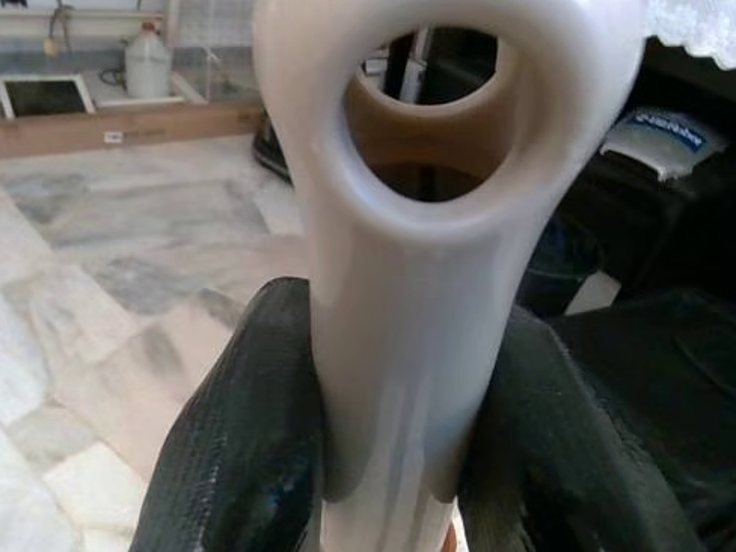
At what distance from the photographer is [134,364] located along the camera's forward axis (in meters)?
1.102

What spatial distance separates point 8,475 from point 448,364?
103.5 cm

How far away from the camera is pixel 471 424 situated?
7.5 cm

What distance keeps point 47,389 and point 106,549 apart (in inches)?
12.32

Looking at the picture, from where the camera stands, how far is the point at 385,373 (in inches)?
2.58

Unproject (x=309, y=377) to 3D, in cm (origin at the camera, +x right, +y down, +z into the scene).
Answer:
(-0.7, 1.2, 7.2)

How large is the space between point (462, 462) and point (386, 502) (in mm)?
11

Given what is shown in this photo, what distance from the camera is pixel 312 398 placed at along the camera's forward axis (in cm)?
7.1

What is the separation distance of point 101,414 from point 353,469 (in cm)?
105.2

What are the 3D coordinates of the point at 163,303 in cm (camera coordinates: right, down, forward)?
(-42.0, 5.7, 124.0)

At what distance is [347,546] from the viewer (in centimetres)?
8.8

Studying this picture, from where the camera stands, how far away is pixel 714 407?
0.999 m

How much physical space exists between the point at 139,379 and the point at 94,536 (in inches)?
11.41

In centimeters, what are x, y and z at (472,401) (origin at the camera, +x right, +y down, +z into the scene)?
(1.2, 1.4, 7.1)

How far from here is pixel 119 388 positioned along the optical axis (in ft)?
3.455

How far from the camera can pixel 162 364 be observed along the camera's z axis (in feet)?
3.656

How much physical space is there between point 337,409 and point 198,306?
1.232 meters

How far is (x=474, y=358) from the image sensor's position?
0.218 feet
